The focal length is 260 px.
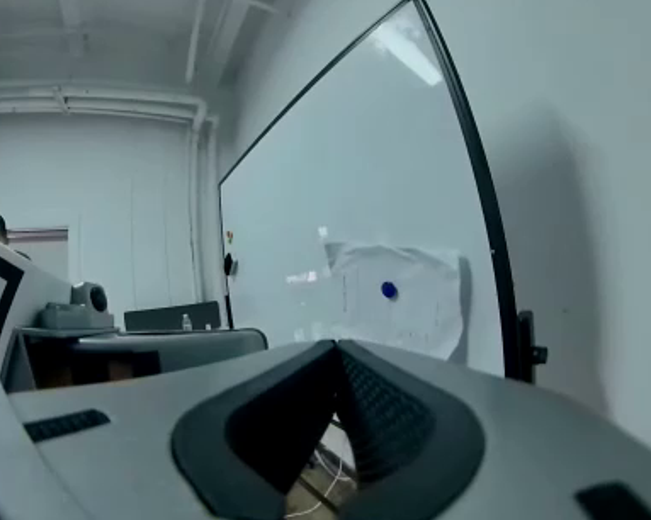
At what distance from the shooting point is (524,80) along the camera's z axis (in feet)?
1.327

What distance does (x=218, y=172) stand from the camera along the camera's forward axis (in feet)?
7.181

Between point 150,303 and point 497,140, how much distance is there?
240.3 cm

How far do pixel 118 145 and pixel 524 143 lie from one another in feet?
9.036

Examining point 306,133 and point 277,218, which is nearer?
point 306,133

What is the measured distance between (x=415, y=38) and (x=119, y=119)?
2.662 metres

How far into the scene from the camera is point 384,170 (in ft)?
1.341

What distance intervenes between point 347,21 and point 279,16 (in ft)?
3.209

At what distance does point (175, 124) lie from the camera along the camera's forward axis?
2041mm

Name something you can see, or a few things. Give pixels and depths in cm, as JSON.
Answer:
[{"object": "paper", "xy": [400, 296], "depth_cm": 42.0}]

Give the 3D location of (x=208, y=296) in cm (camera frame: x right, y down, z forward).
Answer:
(-100.0, 33.1, 211.8)

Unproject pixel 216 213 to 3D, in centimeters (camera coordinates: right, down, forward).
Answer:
(-98.7, -40.4, 219.7)

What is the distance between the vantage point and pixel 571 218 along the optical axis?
1.315 feet

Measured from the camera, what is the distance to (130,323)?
1.644 meters

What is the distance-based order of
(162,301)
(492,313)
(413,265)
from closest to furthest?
1. (492,313)
2. (413,265)
3. (162,301)

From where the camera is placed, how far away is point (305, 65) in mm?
1174

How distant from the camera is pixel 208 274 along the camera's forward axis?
2129 millimetres

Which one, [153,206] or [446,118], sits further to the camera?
[153,206]
